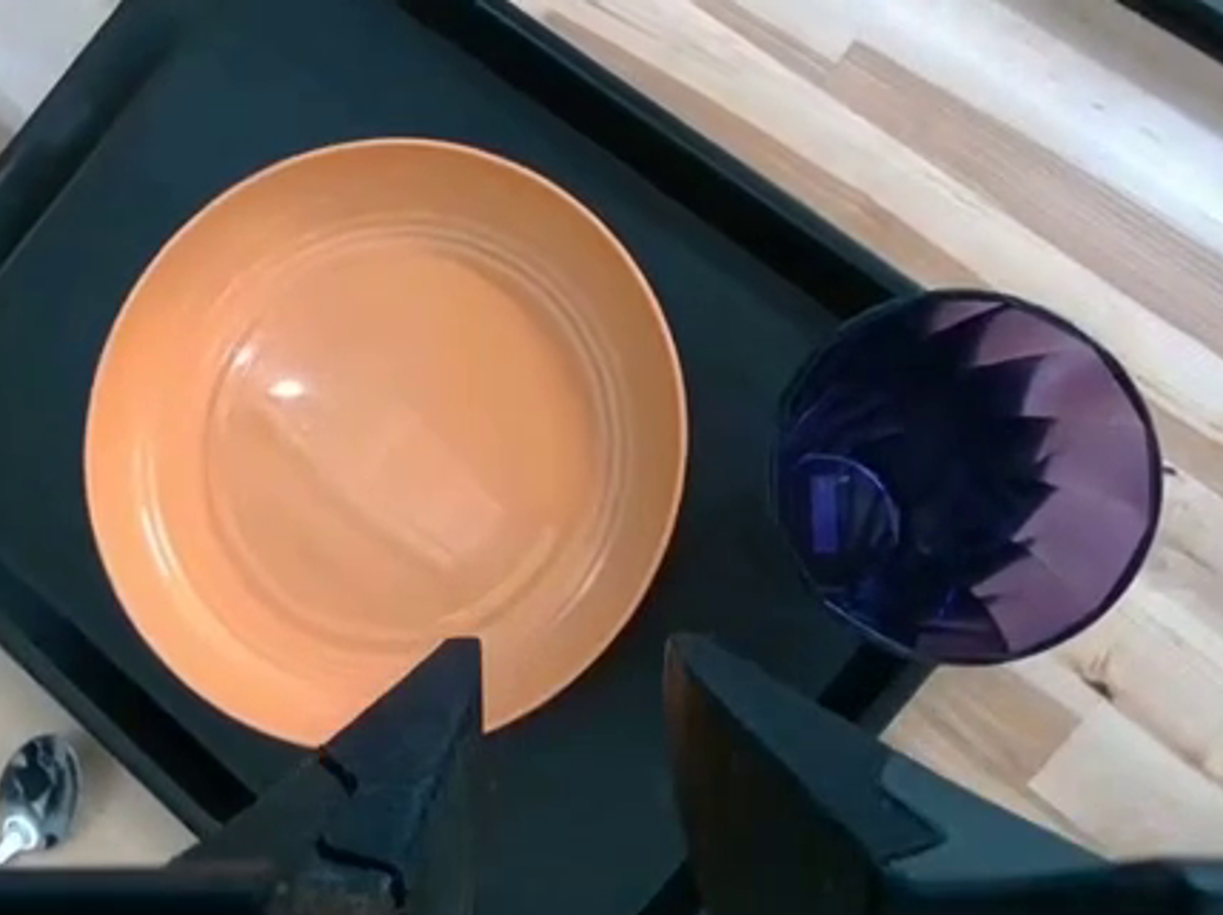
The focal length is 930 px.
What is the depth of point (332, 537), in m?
0.402
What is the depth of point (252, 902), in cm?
3.4
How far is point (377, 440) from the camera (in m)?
0.404
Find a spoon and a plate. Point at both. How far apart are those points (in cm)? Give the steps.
Spoon: pixel (38, 782), depth: about 40.1 cm
Plate: pixel (386, 417), depth: about 40.4 cm
Difference across the image: about 22.0 cm
Depth difference = 40.4 - 40.1 = 0.3 cm
Distance = sqrt(difference across the image^2 + depth difference^2) = sqrt(22.0^2 + 0.3^2) = 22.0 cm
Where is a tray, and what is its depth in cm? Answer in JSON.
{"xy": [209, 86], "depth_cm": 43.5}
